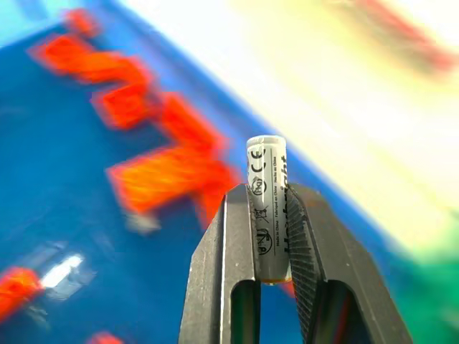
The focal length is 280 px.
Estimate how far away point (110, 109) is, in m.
0.218
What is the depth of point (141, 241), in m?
0.177
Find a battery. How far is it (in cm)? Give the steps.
Position in the image: (267, 150)
Endpoints: (266, 135), (271, 283)
Apparent size = sqrt((271 - 266)^2 + (283 - 135)^2) = 148 px
Actual size: about 4.8 cm
Depth = focal length * actual size / apparent size = 280 * 4.8 / 148 = 9.1 cm
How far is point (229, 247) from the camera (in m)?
0.065
